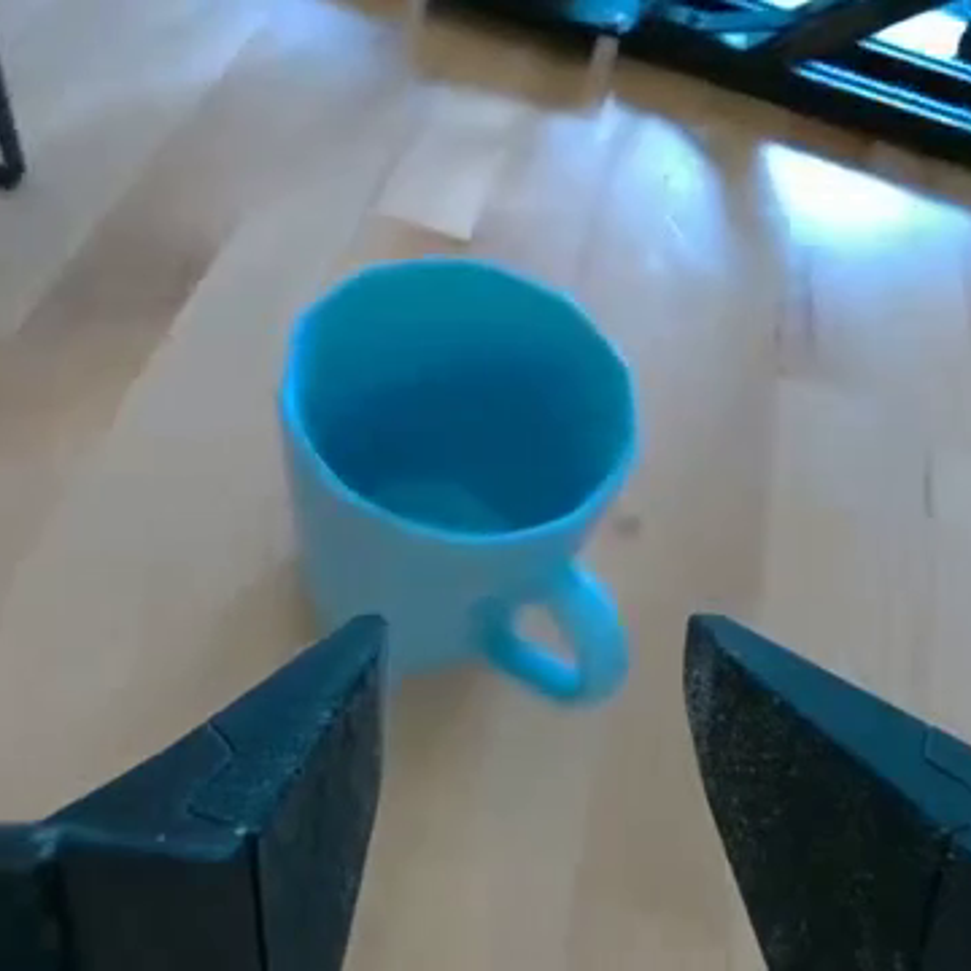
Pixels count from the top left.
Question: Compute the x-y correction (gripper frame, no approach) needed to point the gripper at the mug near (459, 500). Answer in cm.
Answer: left by 0.9, down by 4.9

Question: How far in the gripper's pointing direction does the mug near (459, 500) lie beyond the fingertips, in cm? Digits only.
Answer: 18.7

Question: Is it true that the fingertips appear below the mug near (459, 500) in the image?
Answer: yes

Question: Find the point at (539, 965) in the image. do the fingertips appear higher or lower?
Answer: higher

